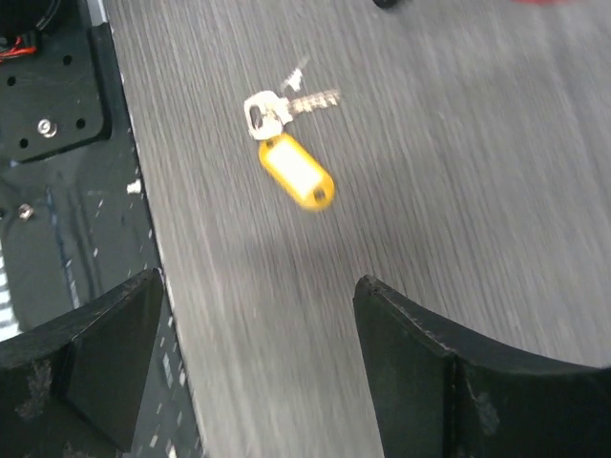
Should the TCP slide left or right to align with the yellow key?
right
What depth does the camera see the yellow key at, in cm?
22.2
